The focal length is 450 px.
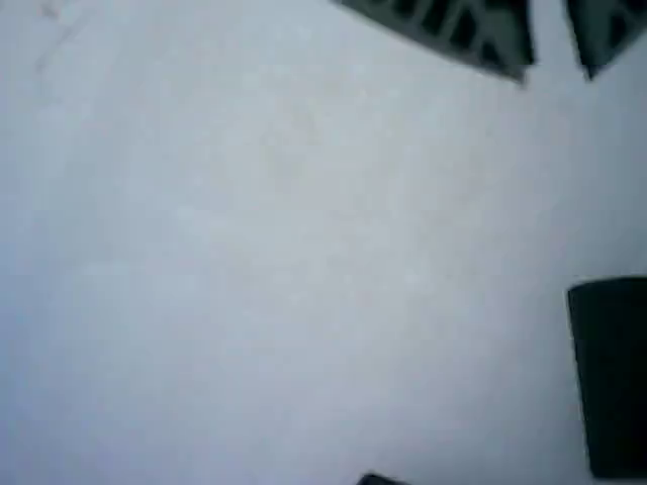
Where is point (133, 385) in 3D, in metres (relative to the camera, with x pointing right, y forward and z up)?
(-0.104, 0.238, -0.074)

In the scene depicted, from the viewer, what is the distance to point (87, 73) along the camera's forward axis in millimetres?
203

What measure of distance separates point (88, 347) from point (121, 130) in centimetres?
11.0

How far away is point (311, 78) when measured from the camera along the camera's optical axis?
20.3cm

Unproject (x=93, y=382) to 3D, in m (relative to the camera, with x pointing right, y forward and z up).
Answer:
(-0.125, 0.237, -0.072)

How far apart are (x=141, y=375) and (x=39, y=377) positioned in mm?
52

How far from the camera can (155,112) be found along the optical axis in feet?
0.68

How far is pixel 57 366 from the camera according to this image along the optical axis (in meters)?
0.23

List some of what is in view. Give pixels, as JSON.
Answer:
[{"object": "sleeve", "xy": [606, 373]}]

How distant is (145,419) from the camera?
0.795 feet

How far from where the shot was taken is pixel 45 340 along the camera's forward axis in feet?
0.76

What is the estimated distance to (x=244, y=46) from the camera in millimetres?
201

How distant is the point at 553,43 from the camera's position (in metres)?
0.20
